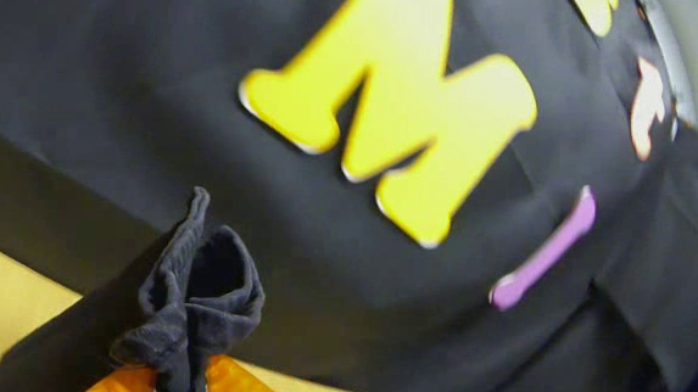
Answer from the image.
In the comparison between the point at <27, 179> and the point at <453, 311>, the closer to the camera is the point at <27, 179>.
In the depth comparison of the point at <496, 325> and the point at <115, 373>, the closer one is the point at <115, 373>.
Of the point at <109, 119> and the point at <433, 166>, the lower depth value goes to the point at <109, 119>.
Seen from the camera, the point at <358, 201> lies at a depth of 43cm.
